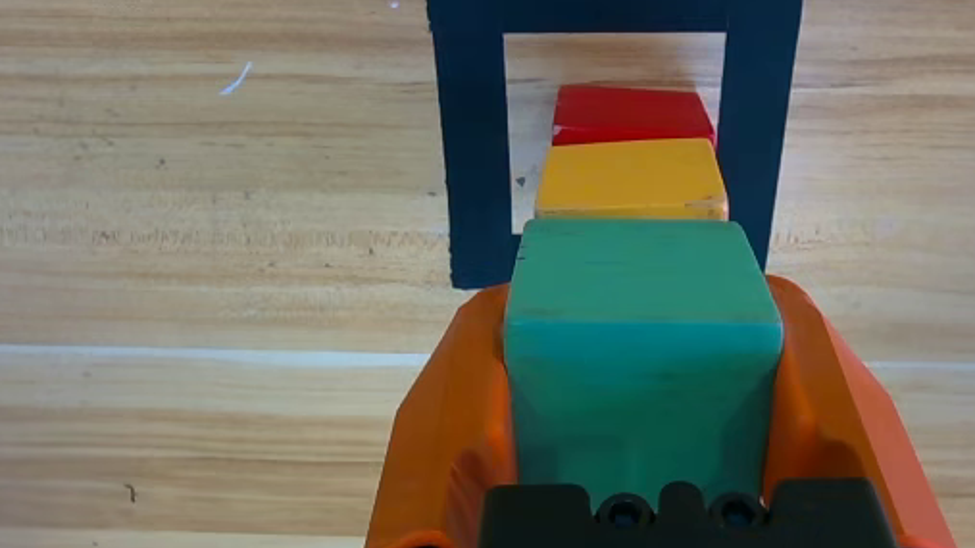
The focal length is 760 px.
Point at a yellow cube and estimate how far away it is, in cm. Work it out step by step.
Position in the image: (654, 179)
Endpoints: (543, 178), (720, 178)
Span in the image = 720 - 543 = 177 px
Real span ~ 3.7 cm
Depth = focal length * real span / span in the image = 760 * 3.7 / 177 = 15.9 cm
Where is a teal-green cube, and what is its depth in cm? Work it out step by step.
Position in the image: (643, 327)
Endpoints: (506, 361), (775, 365)
Span in the image = sqrt((775 - 506)**2 + (365 - 361)**2) = 269 px
Real span ~ 4.1 cm
Depth = focal length * real span / span in the image = 760 * 4.1 / 269 = 11.6 cm
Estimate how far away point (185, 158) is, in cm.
23.3
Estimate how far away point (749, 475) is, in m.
0.124
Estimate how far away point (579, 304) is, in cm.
11.5
